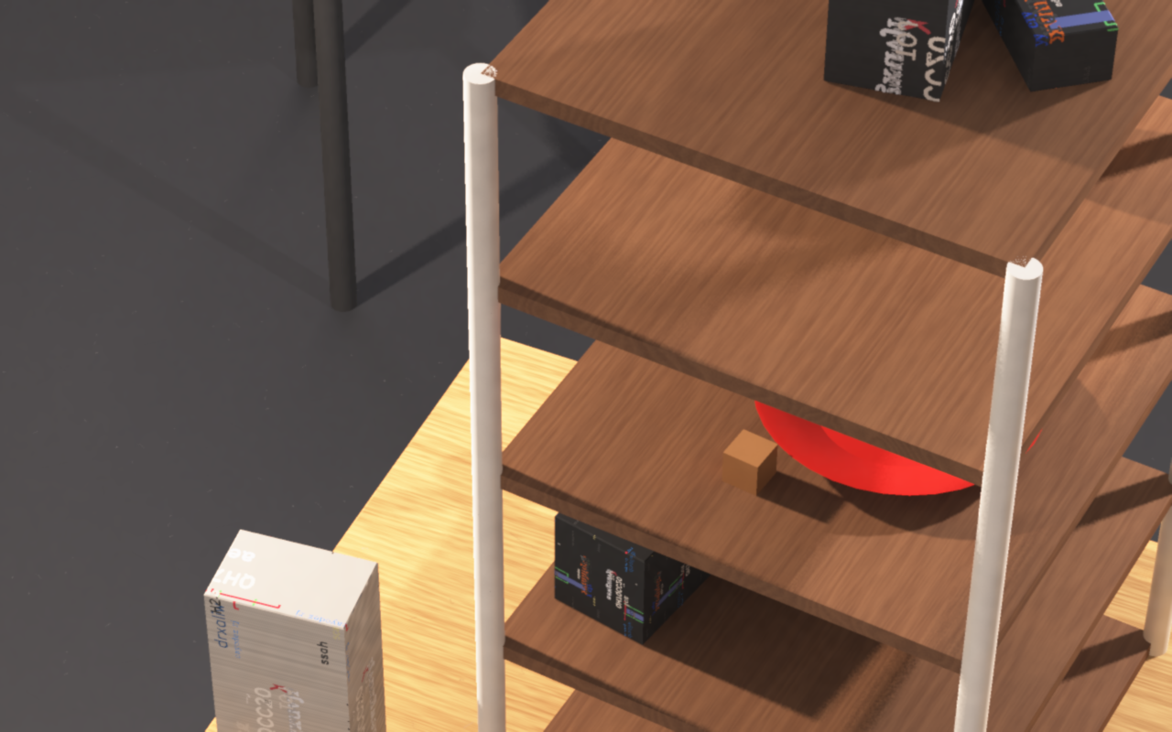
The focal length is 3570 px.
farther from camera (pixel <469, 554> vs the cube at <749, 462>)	Pixel <469, 554>
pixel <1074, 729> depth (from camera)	2.3 m
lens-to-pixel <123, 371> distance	3.6 m
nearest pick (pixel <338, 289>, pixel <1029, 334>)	Pixel <1029, 334>
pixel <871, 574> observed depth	2.0 m
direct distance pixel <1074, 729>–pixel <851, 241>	0.5 m
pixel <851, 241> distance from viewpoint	2.0 m
